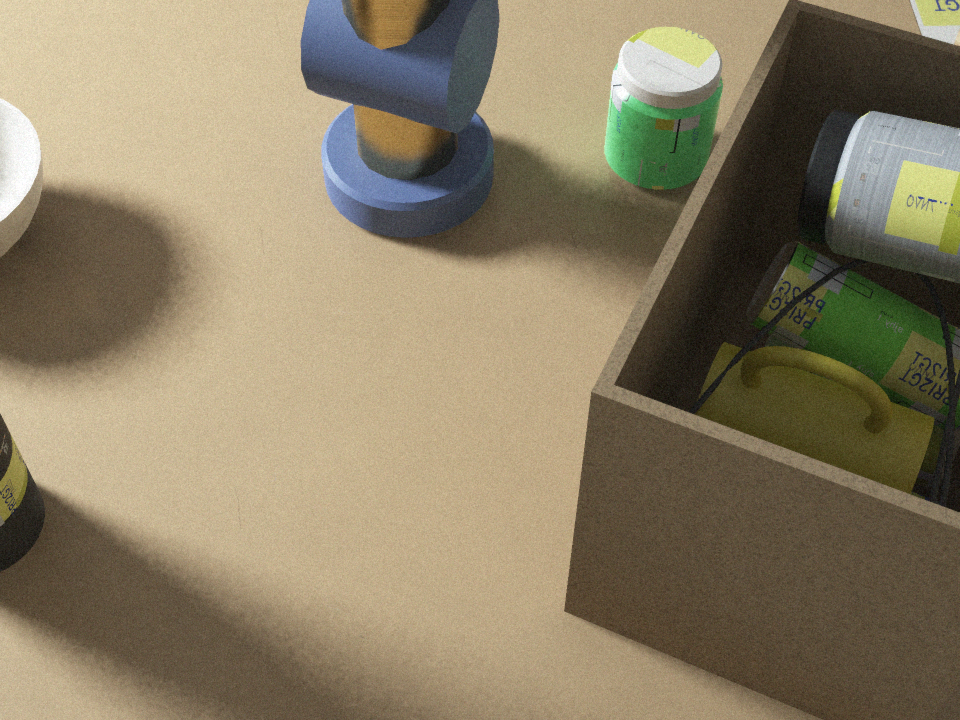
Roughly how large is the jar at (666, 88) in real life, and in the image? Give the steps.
Actual span ≈ 11.2 cm
Edges: (655, 188), (673, 27)
Span in the image = √((673 - 655)² + (188 - 27)²) = 162 px
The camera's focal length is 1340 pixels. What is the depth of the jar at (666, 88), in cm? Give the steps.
Distance from the camera = focal length · actual span / span in the image = 1340 · 11.2 / 162 = 92.6 cm
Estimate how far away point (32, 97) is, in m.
1.02
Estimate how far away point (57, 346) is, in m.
0.88
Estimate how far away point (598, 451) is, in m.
0.63
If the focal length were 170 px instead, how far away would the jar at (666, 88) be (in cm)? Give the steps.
Distance from the camera = focal length · actual span / span in the image = 170 · 11.2 / 162 = 11.8 cm
